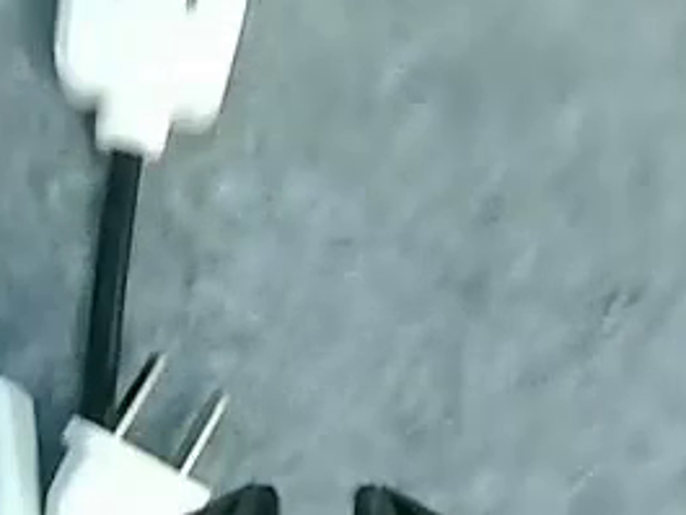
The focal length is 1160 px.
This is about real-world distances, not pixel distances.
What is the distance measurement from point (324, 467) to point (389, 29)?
0.255 ft

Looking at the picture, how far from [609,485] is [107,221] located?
0.097 metres

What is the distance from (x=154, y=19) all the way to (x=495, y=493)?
99 mm

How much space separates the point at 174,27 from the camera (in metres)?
0.199

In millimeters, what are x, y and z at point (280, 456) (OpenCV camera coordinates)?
(-10, 33, 193)

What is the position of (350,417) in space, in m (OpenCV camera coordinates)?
(0.001, 0.027, 0.196)

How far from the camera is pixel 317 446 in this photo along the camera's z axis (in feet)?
0.637

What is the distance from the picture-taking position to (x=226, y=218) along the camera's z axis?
19.8cm

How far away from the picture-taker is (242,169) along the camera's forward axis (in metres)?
0.200

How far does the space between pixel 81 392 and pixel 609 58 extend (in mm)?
111

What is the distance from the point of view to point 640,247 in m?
0.208

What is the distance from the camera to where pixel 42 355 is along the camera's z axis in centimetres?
19.0

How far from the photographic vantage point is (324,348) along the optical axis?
0.647 feet

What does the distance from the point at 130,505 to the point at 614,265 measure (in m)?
0.093

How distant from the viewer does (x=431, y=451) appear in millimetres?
197

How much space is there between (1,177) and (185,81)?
0.034m

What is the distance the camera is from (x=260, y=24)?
0.205m

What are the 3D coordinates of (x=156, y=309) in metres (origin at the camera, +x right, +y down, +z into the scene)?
(-0.031, 0.009, 0.194)
